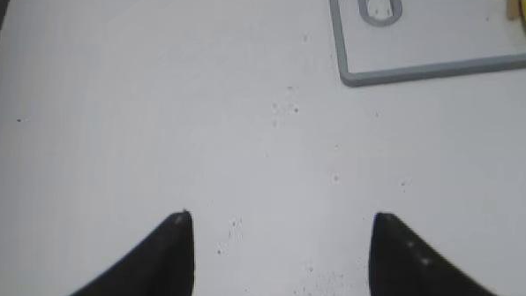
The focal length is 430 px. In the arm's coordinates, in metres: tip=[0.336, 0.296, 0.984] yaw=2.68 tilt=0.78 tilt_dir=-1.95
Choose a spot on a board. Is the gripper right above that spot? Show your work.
Board: at (430, 67)
Spot straight below the gripper: (299, 295)
Error right in the image: about 0.121 m
Error up in the image: about 0.194 m
Image right, in the arm's axes = (cos(yaw), sin(yaw)) = (cos(2.68), sin(2.68)) = (-0.895, 0.445)
Image up, in the arm's axes = (-sin(yaw), cos(yaw)) = (-0.445, -0.895)
Move = error right * image right + error up * image up = 0.121 * (-0.895, 0.445) + 0.194 * (-0.445, -0.895) = (-0.195, -0.120) m
New position = tip + move = (0.336, 0.296) + (-0.195, -0.120) = (0.141, 0.176) m
Distance to move = sqrt((-0.195)^2 + (-0.120)^2) = 0.229 m
Lined up (within 0.02 m)? 0.229 >= 0.02, so no
